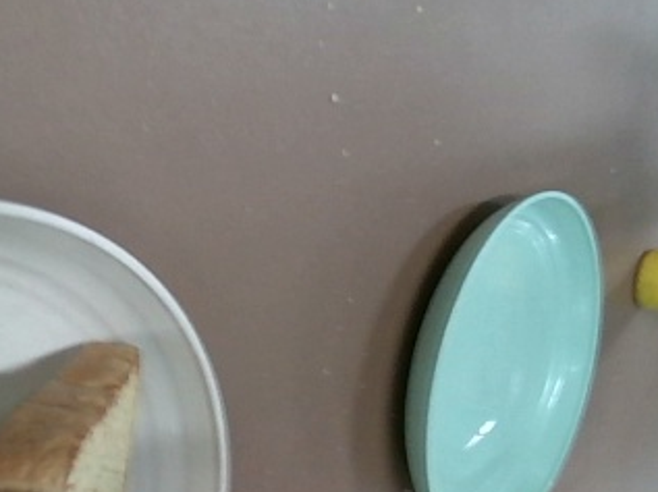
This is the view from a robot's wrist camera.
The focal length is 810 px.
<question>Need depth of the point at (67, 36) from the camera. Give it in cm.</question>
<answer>Close to 23.1 centimetres.</answer>
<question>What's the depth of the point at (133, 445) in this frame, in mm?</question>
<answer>Roughly 257 millimetres from the viewpoint.</answer>
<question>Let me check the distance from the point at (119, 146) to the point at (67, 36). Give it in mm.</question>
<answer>Roughly 36 millimetres in a straight line.</answer>
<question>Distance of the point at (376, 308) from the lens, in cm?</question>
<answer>Its depth is about 37.9 centimetres.</answer>
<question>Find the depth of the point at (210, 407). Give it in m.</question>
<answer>Estimated at 0.264 metres.</answer>
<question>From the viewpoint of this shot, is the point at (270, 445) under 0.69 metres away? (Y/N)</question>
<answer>Y.</answer>
